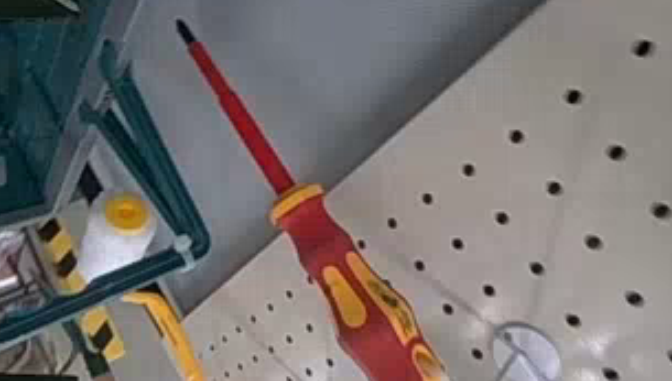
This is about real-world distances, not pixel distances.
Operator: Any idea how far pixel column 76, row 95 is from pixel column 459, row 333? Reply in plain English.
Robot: The estimated distance from pixel column 459, row 333 to pixel column 76, row 95 is 27.0cm.
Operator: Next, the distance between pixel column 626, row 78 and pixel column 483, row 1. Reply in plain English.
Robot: The distance of pixel column 626, row 78 from pixel column 483, row 1 is about 8.4cm.
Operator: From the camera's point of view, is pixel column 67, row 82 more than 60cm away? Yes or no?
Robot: no
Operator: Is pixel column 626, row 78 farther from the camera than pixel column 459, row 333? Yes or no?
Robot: no
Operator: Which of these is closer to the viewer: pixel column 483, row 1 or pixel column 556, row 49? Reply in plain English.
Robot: Between pixel column 483, row 1 and pixel column 556, row 49, the lens is nearest to pixel column 556, row 49.
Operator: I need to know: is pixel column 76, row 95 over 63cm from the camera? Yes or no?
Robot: no
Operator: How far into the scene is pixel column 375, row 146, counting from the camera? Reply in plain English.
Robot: The range from the camera to pixel column 375, row 146 is 31.1cm.
